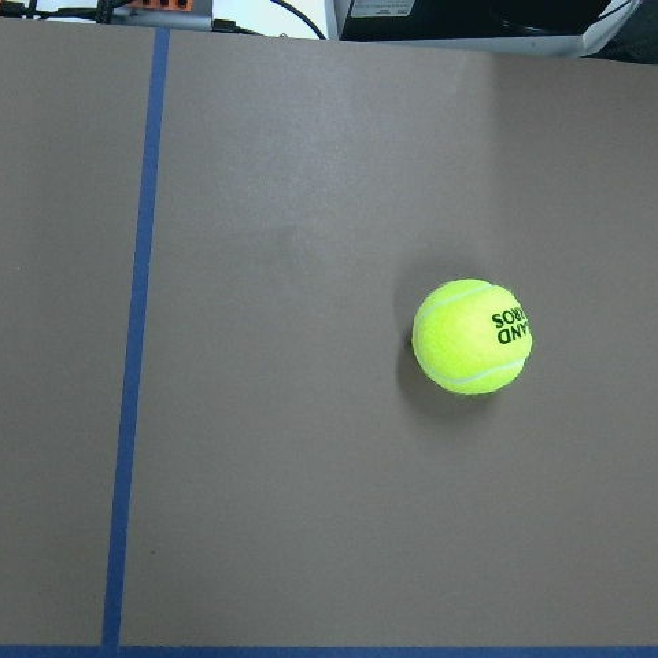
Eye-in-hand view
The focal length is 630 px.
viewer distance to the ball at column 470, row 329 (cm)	35
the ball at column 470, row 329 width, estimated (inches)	3
